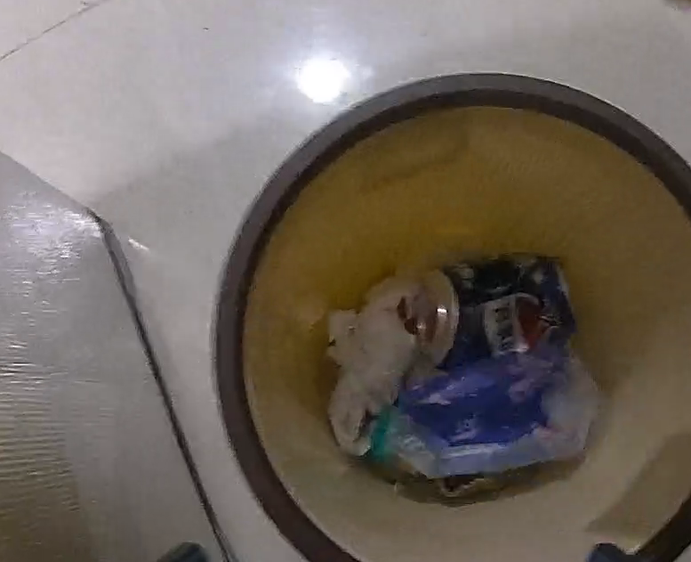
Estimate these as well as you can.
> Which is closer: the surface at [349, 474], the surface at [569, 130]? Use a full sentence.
Out of the surface at [349, 474] and the surface at [569, 130], closest to the camera is the surface at [569, 130].
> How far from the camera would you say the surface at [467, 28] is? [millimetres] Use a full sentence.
The estimated depth of the surface at [467, 28] from the camera is 579 mm.
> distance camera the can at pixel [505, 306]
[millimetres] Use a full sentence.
From the viewpoint of this photo, the can at pixel [505, 306] is 429 mm away.
